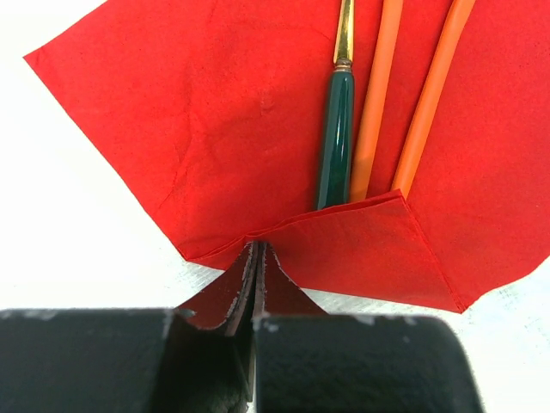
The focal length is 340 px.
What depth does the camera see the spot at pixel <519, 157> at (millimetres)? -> Roughly 153 millimetres from the viewpoint.
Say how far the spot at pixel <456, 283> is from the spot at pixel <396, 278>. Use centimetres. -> 4 centimetres
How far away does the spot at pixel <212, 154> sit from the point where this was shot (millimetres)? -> Approximately 140 millimetres.
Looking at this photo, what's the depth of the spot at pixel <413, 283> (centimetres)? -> Somewhere near 15 centimetres.
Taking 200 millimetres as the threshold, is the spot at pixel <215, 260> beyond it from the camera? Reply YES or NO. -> NO
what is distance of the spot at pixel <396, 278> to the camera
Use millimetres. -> The camera is 151 millimetres from the spot at pixel <396, 278>.
